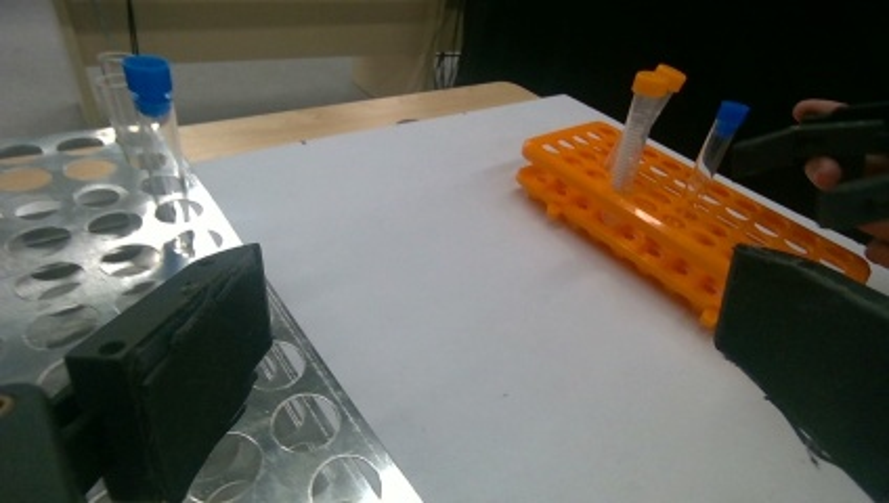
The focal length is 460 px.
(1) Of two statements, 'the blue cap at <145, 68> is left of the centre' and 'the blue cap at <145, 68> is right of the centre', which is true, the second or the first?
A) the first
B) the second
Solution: A
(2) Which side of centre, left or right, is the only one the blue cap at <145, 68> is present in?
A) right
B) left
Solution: B
